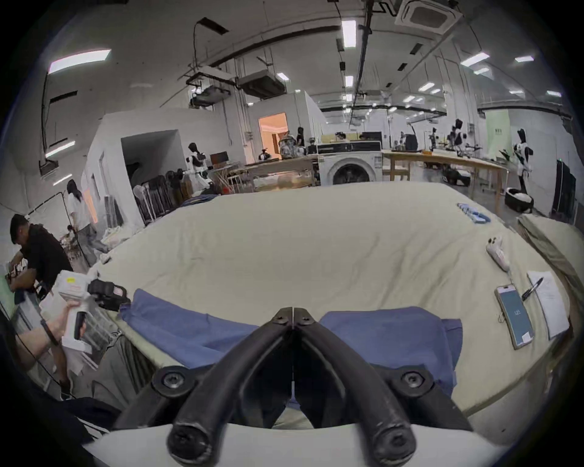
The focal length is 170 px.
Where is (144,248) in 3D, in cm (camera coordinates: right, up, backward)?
(-70.7, -7.3, -63.1)

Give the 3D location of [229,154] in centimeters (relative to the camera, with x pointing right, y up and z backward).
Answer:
(-238.5, 301.7, -589.1)

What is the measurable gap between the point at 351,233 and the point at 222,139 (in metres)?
6.697

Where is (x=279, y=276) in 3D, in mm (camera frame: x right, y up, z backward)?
(-28, -98, -384)

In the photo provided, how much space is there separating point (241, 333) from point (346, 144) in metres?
1.561

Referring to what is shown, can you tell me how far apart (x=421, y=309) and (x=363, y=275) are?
145 millimetres

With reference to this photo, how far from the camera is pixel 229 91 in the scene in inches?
178.83

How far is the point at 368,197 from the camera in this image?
2.520 ft

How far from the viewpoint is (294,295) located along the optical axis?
1.080 feet

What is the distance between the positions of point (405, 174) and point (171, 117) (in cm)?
598.7

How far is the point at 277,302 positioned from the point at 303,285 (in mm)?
66

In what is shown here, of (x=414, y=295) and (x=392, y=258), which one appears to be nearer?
(x=414, y=295)

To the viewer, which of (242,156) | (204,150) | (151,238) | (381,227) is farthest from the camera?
(242,156)

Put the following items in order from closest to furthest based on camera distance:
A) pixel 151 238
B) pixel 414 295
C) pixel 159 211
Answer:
pixel 414 295
pixel 151 238
pixel 159 211

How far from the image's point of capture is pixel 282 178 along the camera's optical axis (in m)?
2.175

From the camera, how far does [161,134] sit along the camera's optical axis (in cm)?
357.2

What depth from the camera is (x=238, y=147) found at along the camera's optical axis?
18.763 ft

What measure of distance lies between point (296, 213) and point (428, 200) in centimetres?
62.9

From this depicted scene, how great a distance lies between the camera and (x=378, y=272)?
0.337 meters

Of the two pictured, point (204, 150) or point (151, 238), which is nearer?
point (151, 238)

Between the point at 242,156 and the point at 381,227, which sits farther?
the point at 242,156

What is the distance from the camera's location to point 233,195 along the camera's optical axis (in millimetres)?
1248

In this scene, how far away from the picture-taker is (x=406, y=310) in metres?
0.230
